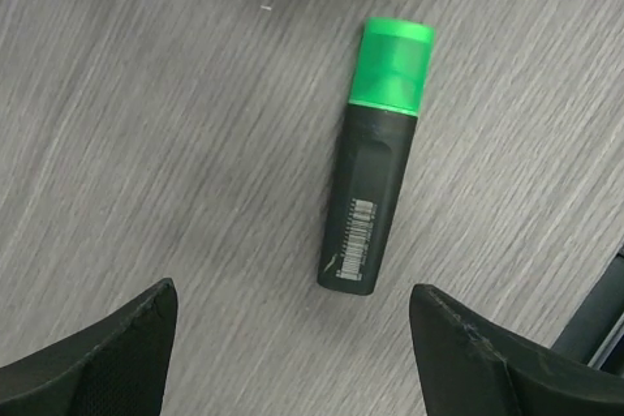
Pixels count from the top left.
1. How long is the green highlighter, as best you can tell in mm? No need to be exact. Tell me briefly.
Taking its longest dimension, the green highlighter measures about 104 millimetres.
2. I'd like to know the width of the green highlighter. (Unit: mm) No need to be exact. Tell me briefly.
The physical width of the green highlighter comes out to 26 millimetres.
3. What depth would a depth sensor at the camera report for the green highlighter in mm? No need to be exact. Tell me briefly.
Along the camera's viewing axis, the green highlighter is 185 millimetres out.
